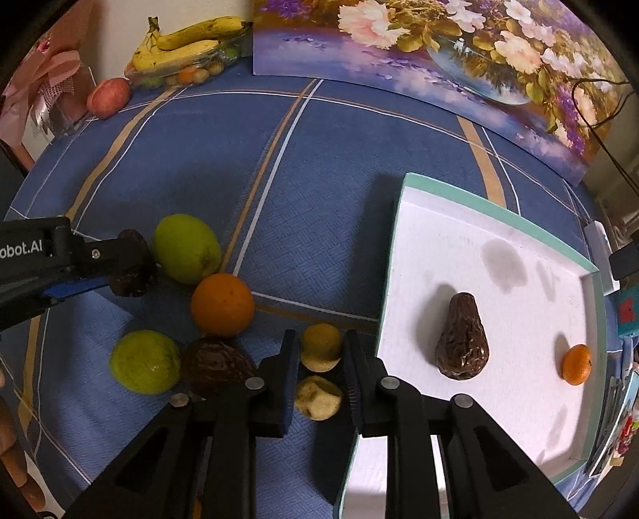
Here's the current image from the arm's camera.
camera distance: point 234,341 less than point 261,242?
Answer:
yes
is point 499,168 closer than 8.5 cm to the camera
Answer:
no
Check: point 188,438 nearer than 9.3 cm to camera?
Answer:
yes
